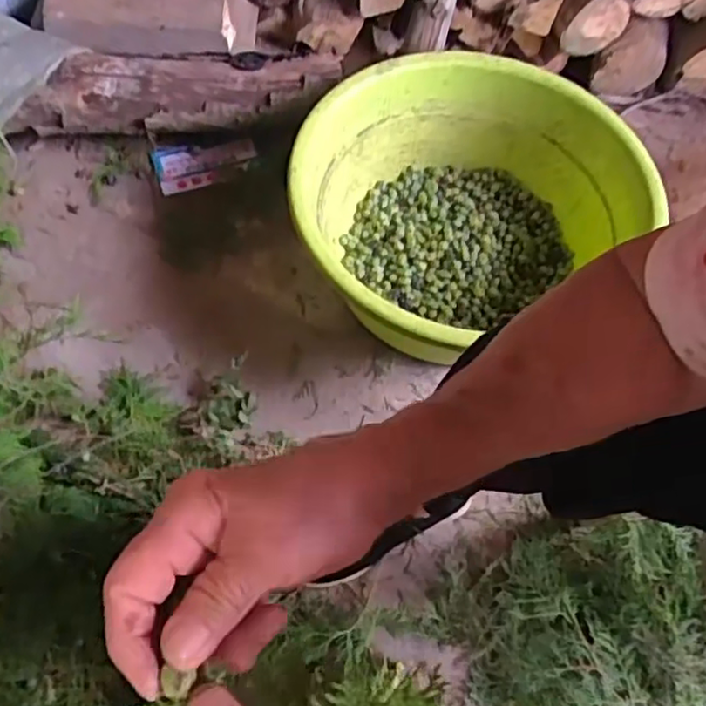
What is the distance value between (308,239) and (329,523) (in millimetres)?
563

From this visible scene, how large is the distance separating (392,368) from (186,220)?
381 millimetres

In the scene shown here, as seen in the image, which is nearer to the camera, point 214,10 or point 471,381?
point 471,381

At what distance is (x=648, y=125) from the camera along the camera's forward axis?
108.6 centimetres

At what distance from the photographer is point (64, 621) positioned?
63.1 centimetres

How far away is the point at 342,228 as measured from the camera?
99.2cm

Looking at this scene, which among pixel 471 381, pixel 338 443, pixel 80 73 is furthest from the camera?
pixel 80 73

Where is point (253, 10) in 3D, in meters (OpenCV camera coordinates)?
(-0.153, -0.525, 1.024)

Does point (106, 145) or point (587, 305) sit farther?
point (106, 145)

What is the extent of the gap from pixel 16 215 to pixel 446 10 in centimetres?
69.2

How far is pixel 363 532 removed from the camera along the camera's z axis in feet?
0.89

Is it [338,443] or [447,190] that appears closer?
[338,443]

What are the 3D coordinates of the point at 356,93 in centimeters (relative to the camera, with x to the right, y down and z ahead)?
(0.4, -33.8, 87.1)

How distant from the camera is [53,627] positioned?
2.022 ft

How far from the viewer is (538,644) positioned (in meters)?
0.73

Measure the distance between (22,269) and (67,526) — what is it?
1.374ft

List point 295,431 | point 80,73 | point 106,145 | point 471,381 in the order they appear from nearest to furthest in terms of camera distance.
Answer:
point 471,381 < point 295,431 < point 80,73 < point 106,145

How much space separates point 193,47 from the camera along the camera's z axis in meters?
0.98

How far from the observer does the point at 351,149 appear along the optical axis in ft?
3.01

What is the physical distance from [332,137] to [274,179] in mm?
193

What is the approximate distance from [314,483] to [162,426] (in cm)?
62.0

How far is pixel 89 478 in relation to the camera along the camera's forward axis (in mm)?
784

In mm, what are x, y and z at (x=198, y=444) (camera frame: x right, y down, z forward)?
(-190, 113, 820)
